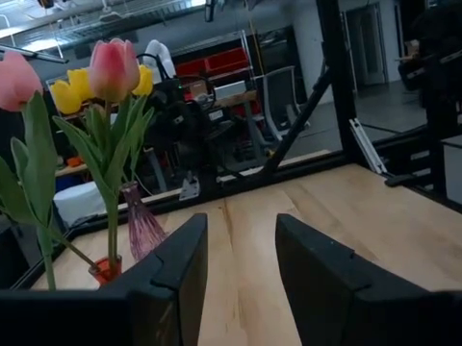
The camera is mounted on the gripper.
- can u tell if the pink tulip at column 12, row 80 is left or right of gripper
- left
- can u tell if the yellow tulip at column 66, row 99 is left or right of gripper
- left
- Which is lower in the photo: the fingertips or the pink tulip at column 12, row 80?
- the fingertips
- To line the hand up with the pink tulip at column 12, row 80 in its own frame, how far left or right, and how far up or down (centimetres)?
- 15.6 cm to the left, then 4.4 cm up
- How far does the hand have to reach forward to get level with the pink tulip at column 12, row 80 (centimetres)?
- ~13.1 cm
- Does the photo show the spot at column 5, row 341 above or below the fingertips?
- below
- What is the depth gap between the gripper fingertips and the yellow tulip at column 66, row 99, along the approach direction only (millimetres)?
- ~347 mm
